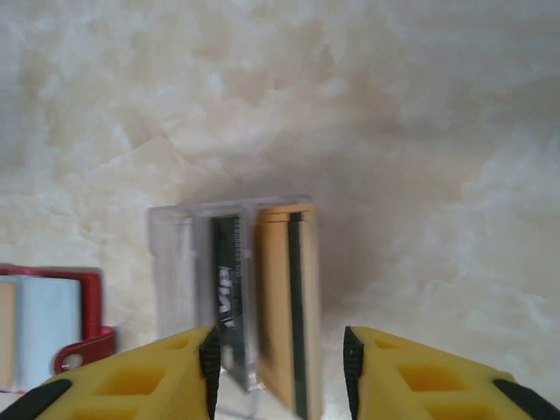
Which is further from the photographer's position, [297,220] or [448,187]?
[448,187]

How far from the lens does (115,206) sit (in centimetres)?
25.8

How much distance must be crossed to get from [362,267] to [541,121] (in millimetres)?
117

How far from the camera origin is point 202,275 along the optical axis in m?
0.191

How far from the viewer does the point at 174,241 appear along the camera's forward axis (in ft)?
0.787

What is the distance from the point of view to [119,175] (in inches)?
10.13

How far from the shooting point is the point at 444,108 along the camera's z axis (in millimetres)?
185

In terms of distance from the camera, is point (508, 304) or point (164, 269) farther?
point (164, 269)

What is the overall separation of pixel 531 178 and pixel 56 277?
32.6cm

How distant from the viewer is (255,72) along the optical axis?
22.2 centimetres

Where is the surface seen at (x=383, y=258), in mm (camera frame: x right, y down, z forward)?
(58, 25, 194)

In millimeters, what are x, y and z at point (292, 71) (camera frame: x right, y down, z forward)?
(8, -89, 214)

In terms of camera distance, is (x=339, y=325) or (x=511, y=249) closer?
(x=511, y=249)

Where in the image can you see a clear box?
(175, 255)

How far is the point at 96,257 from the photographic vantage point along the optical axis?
26.3cm

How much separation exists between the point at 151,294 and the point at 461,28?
254 mm

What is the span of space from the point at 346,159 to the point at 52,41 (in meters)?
0.267

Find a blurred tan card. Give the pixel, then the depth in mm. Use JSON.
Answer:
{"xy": [279, 297], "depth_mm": 157}

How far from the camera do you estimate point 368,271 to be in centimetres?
19.7

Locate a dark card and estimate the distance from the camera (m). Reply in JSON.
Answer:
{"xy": [227, 280], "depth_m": 0.178}
